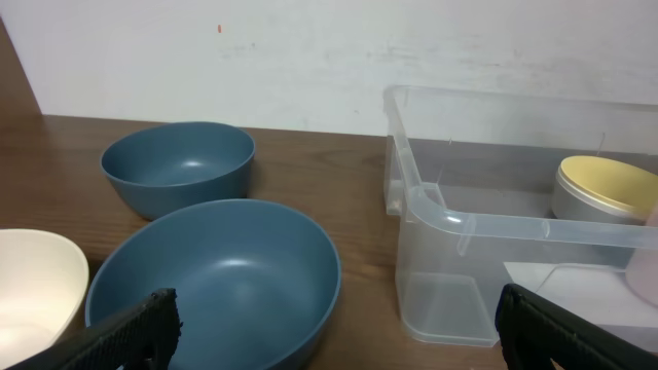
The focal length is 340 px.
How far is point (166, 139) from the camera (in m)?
0.446
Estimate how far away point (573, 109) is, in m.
0.401
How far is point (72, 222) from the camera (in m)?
0.367
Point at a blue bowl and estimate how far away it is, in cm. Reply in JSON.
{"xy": [177, 165], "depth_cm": 46.1}
